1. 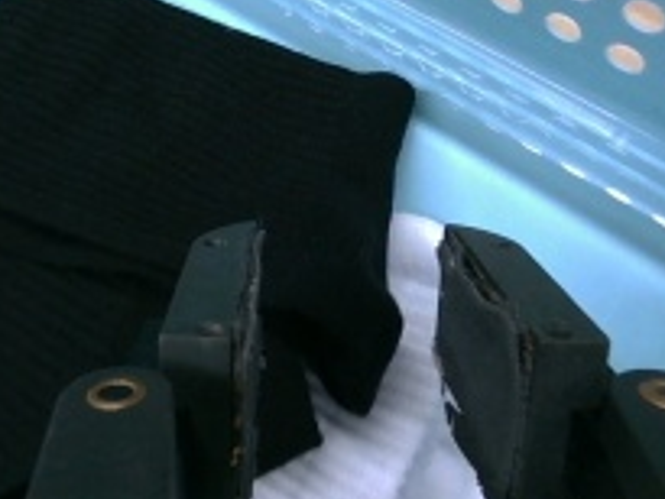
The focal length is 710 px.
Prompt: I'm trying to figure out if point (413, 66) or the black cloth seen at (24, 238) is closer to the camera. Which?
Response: Closer: the black cloth seen at (24, 238)

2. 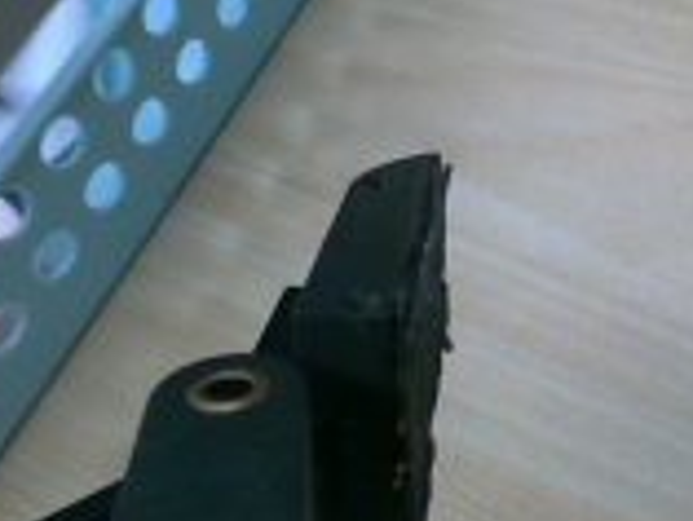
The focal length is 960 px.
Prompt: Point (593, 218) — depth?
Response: I'd say 181 mm.

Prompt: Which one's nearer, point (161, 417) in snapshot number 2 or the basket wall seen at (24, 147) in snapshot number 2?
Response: I'd say point (161, 417) in snapshot number 2.

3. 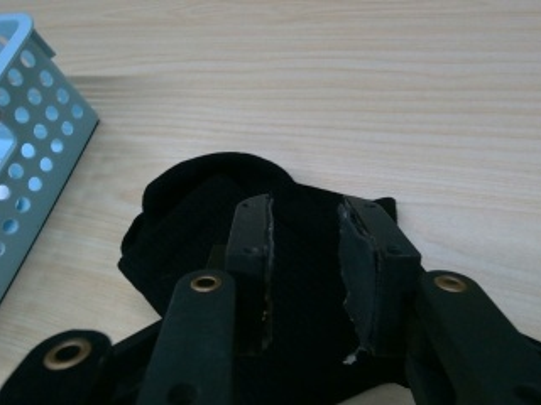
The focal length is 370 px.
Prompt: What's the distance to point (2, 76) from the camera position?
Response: Roughly 196 mm.

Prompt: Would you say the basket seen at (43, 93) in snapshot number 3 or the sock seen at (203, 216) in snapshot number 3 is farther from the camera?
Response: The basket, I'd say.

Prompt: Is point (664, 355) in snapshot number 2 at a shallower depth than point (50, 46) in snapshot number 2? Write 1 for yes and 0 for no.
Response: 1

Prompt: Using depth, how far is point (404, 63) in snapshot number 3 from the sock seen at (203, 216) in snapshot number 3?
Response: That's roughly 167 mm.

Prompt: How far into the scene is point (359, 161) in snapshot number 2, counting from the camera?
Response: Its depth is about 202 mm.

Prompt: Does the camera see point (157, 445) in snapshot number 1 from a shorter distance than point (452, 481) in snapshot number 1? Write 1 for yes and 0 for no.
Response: 1

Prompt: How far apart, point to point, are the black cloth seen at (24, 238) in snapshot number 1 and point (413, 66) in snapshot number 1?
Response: roughly 106 mm

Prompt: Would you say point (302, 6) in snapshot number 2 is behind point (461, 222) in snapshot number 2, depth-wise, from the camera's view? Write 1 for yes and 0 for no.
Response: 1

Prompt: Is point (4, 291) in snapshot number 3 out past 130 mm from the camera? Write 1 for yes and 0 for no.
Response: 1

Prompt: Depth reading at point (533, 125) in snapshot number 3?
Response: I'd estimate 201 mm.

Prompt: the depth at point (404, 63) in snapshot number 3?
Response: Roughly 244 mm from the viewpoint.

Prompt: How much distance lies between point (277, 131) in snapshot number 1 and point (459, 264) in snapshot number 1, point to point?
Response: About 80 mm.

